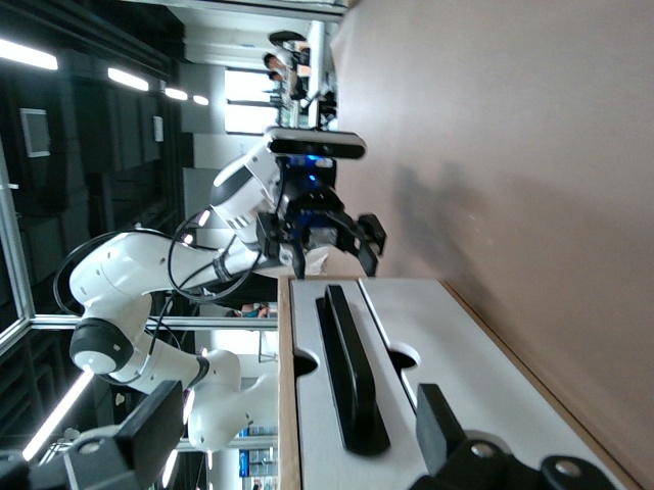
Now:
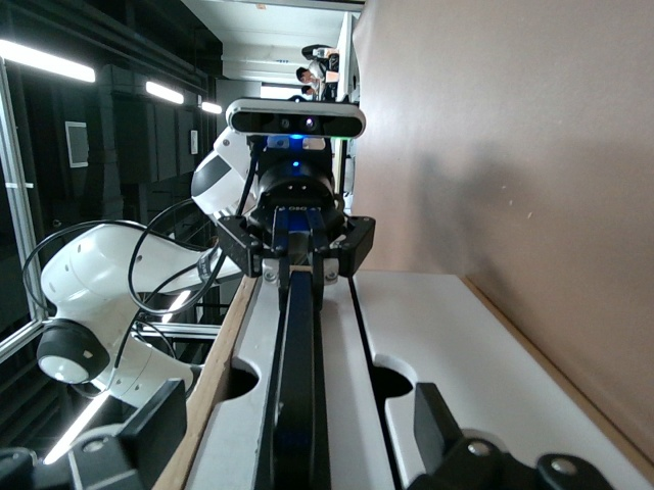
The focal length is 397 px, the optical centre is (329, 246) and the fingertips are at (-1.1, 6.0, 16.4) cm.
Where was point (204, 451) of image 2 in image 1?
[301, 405]
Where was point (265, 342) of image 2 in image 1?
[314, 336]
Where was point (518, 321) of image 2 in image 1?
[489, 321]
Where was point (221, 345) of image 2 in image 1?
[284, 339]
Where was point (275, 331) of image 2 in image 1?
[318, 328]
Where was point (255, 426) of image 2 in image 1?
[327, 391]
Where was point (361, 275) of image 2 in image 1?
[365, 278]
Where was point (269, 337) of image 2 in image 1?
[315, 333]
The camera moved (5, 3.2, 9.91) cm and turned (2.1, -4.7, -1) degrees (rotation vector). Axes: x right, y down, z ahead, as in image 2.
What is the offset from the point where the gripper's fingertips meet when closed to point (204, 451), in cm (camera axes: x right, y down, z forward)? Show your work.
In image 1: (301, 405)
Lens distortion: small
Corrected for the turn = (301, 405) rotated by (-2.1, 4.7, 1) degrees = (331, 421)
Disparity in x = 331 - 204 = 127 px
Pixels from centre = 331 - 329 = 2 px
Depth = (focal length * move right - pixels from centre * move ahead) / disparity = (397 * 5 - 2 * 9.91) / 127 = (1985 - 19.82) / 127 = 1965.18 / 127 = 15.5 cm
Right of the camera ≈ -4.9 cm
Down from the camera ≈ 8.2 cm
Offset = (right, down, depth) - fingertips = (-4.9, 8.2, 15.5) - (-1.1, 6.0, 16.4) = (-3.8, 2.2, -0.9) cm
Between the fingers? no
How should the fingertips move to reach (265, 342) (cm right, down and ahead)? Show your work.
In image 1: (314, 336)
Lens distortion: small
Corrected for the turn = (314, 336) rotated by (-2.1, 4.7, 1) degrees = (345, 351)
Disparity in x = 345 - 265 = 80 px
Pixels from centre = 345 - 329 = 16 px
Depth = (focal length * move right - pixels from centre * move ahead) / disparity = (397 * 5 - 16 * 9.91) / 80 = (1985 - 158.56) / 80 = 1826.44 / 80 = 22.8 cm
Right of the camera = (x - centre x) * depth / focal length = (265 - 329) * 22.8 / 397 = -3.7 cm
Down from the camera = (y - centre y) * depth / focal length = (342 - 246) * 22.8 / 397 = 5.5 cm
Offset = (right, down, depth) - fingertips = (-3.7, 5.5, 22.8) - (-1.1, 6.0, 16.4) = (-2.6, -0.5, 6.4) cm
Between the fingers? no
